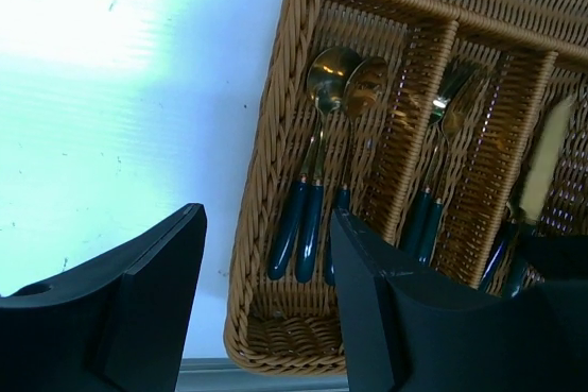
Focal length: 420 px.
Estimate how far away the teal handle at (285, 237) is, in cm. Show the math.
Actual span ~ 8.1 cm
Edge pixels: (273, 280), (302, 181)
Span in the image = sqrt((302 - 273)**2 + (280 - 181)**2) = 103 px
Distance from the camera = focal length * actual span / span in the image = 420 * 8.1 / 103 = 33.0 cm
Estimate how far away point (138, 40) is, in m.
0.27
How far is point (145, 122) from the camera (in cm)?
28.9
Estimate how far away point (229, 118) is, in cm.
30.2
